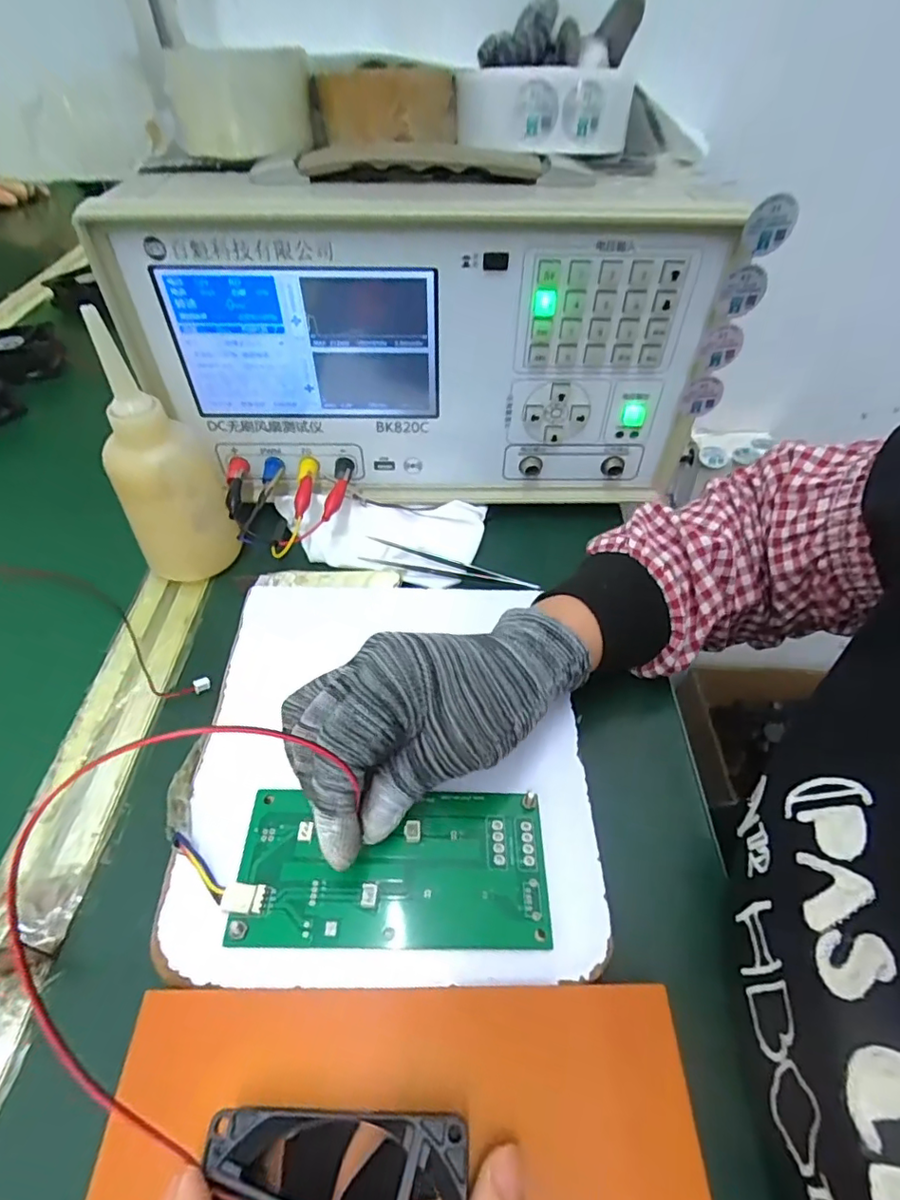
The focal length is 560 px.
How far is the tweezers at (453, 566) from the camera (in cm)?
37.7
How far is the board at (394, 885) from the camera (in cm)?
24.7
